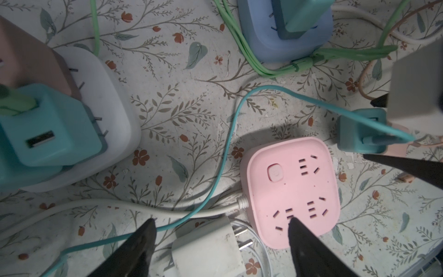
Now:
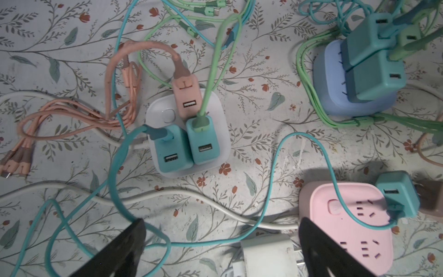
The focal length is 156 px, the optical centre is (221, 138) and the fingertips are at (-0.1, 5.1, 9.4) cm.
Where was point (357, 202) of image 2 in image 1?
[300, 161]
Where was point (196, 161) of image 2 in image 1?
[29, 165]
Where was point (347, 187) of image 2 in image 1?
[287, 146]
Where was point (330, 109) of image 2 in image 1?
[263, 55]
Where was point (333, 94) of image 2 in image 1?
[260, 32]
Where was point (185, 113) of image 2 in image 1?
out of view
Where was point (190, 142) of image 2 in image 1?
[8, 136]
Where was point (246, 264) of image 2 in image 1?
[178, 270]
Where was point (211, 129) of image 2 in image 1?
[50, 110]
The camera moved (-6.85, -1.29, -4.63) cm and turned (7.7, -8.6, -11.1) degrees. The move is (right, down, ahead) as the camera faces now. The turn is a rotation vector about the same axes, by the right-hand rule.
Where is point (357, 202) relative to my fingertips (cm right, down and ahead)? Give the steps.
Same point in image 1: (300, 161)
Lens distortion: small
Corrected for the turn = (300, 161) rotated by (-7.7, 8.6, 11.1) degrees = (327, 206)
Parallax in x = 327 - 357 = -30 px
Pixels from centre = 327 - 221 = 106 px
Depth = (focal length * move right - pixels from centre * move ahead) / parallax = (156 * (-6.85) - 106 * (-4.63)) / (-30) = (-1068.6 - (-490.78)) / (-30) = -577.82 / (-30) = 19.3 cm
Right of the camera ≈ 16.9 cm
Down from the camera ≈ 7.5 cm
Offset = (right, down, depth) - fingertips = (16.9, 7.5, 19.3) - (-0.1, 5.1, 9.4) = (17.0, 2.4, 9.9) cm
Between the fingers? no
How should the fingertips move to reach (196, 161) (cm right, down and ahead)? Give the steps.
Same point in image 1: (29, 165)
Lens distortion: small
Corrected for the turn = (29, 165) rotated by (-7.7, 8.6, 11.1) degrees = (74, 150)
Parallax in x = 74 - 196 = -122 px
Pixels from centre = 74 - 221 = -147 px
Depth = (focal length * move right - pixels from centre * move ahead) / parallax = (156 * (-6.85) - (-147) * (-4.63)) / (-122) = (-1068.6 - 680.61) / (-122) = -1749.21 / (-122) = 14.3 cm
Right of the camera = (x - centre x) * depth / focal length = (196 - 221) * 14.3 / 156 = -2.3 cm
Down from the camera = (y - centre y) * depth / focal length = (161 - 138) * 14.3 / 156 = 2.1 cm
Offset = (right, down, depth) - fingertips = (-2.3, 2.1, 14.3) - (-0.1, 5.1, 9.4) = (-2.2, -3.0, 4.9) cm
Between the fingers? no
